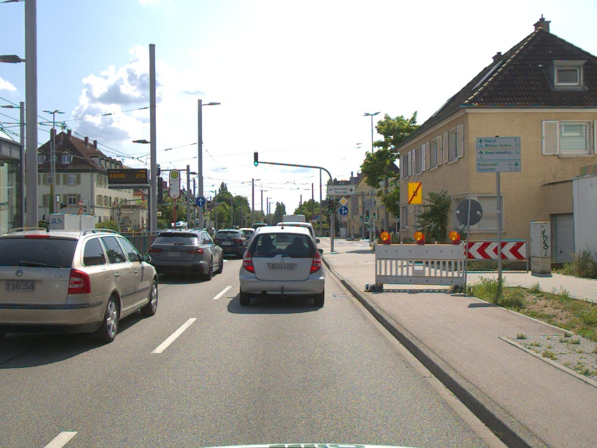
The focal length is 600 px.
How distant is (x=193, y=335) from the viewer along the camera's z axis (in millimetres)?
8741

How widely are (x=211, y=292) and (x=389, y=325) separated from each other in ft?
20.2

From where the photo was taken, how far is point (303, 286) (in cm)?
1172

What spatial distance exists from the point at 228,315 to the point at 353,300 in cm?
355

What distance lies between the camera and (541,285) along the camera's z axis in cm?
1374

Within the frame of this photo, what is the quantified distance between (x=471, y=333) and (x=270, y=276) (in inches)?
178

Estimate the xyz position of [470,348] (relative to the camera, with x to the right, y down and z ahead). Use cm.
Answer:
(208, 143, 734)

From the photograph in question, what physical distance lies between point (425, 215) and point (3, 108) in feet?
86.1

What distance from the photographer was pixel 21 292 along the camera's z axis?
699cm

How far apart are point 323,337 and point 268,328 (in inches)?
48.9

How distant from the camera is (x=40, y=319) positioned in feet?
22.6

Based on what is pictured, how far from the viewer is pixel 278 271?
11763 millimetres

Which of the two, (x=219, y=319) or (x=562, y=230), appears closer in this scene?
(x=219, y=319)

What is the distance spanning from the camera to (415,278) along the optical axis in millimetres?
14643

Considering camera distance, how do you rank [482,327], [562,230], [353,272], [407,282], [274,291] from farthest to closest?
[562,230], [353,272], [407,282], [274,291], [482,327]

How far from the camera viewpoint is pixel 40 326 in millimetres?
6844

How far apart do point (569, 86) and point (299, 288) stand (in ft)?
62.3

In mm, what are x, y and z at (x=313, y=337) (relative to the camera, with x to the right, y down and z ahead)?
(221, 1560, 8701)

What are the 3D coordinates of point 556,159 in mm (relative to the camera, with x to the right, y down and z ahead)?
(10541, -2494, 24858)

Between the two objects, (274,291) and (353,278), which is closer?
(274,291)

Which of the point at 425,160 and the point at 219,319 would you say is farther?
the point at 425,160

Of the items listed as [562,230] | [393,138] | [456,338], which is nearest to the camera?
[456,338]

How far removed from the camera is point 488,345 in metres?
7.47
